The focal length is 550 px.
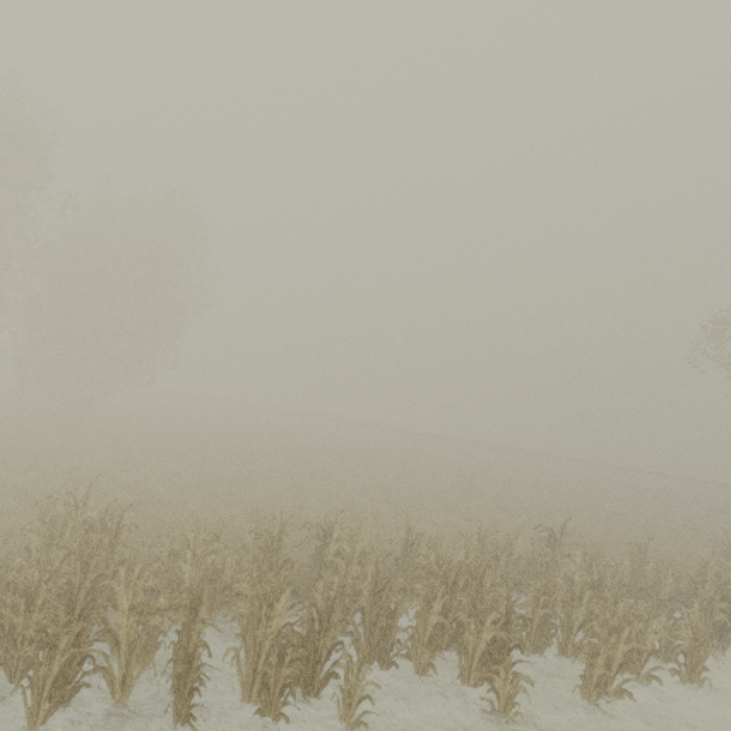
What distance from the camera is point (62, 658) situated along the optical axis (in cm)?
709

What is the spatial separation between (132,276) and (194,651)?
94.1ft

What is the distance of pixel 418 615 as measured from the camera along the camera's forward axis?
10.2 meters

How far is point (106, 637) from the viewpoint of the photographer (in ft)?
28.7

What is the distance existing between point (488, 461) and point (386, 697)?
95.8ft

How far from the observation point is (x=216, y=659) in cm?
945

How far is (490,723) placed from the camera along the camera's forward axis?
931cm

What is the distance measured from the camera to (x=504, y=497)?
25.2 m

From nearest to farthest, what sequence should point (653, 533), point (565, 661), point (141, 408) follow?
point (565, 661), point (653, 533), point (141, 408)

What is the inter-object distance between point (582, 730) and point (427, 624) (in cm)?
300

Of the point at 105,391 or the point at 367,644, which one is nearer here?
the point at 367,644

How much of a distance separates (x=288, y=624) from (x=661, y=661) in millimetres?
8054

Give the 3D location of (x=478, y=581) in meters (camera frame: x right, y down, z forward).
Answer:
(2.11, 4.02, 10.77)

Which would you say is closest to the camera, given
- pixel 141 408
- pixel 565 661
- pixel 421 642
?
pixel 421 642

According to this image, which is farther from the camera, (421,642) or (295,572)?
(295,572)

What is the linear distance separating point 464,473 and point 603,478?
481 inches

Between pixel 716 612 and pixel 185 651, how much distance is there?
1071cm

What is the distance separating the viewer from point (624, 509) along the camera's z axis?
26.0 metres

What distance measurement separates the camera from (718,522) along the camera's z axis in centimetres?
2582

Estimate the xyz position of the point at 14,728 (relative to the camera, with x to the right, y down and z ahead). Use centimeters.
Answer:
(-440, 451, 719)

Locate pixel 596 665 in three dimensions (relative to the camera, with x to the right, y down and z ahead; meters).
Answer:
(3.84, 4.95, 9.70)

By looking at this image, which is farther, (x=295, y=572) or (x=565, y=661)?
(x=295, y=572)
